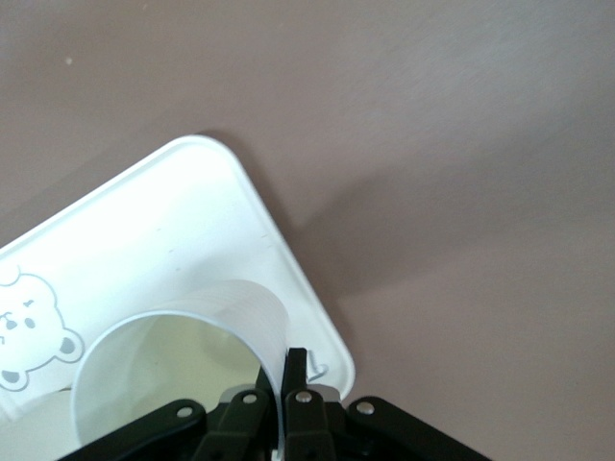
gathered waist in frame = no
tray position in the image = (174, 221)
